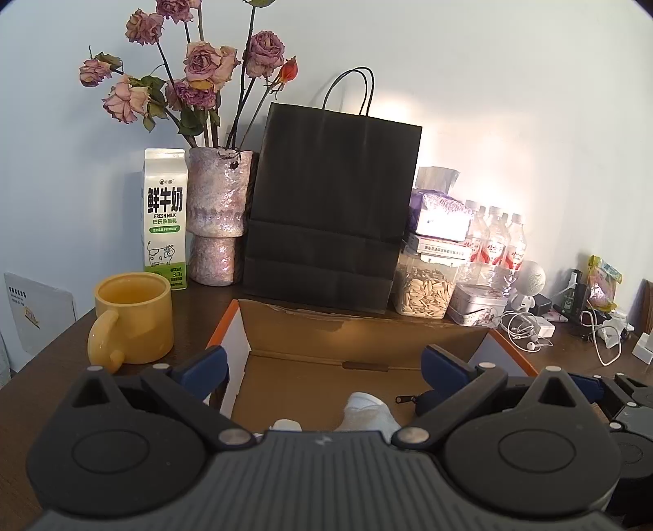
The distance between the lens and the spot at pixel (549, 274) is 64.1 cm.
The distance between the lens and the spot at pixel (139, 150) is 54.0 cm.
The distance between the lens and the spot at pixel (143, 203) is 39.7 cm.
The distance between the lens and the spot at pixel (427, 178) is 51.6 cm.
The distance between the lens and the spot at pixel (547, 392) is 7.4 cm.
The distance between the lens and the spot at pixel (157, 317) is 28.9 cm.
